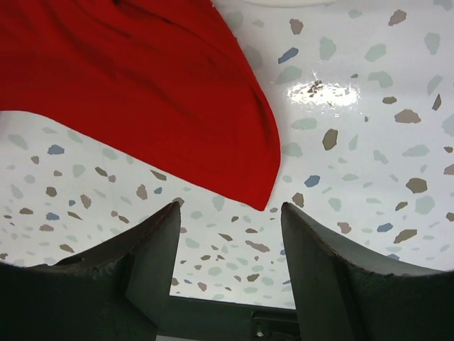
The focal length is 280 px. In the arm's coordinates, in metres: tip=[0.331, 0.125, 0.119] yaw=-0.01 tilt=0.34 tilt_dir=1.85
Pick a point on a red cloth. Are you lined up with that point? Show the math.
Red cloth: at (152, 78)
Spot straight below the gripper: (244, 129)
Offset right in the image ≈ -0.074 m
Offset up in the image ≈ 0.043 m
Image right, in the arm's axes = (cos(yaw), sin(yaw)) = (cos(-0.01), sin(-0.01)) = (1.000, -0.010)
Image up, in the arm's axes = (-sin(yaw), cos(yaw)) = (0.010, 1.000)
Move = offset right × image right + offset up × image up = -0.074 × (1.000, -0.010) + 0.043 × (0.010, 1.000) = (-0.074, 0.044) m
Goal = tip + move = (0.331, 0.125) + (-0.074, 0.044) = (0.257, 0.169) m
Length of the move = √((-0.074)² + 0.044²) = 0.086 m
Lined up (within 0.02 m)? 0.086 ≥ 0.02, so no
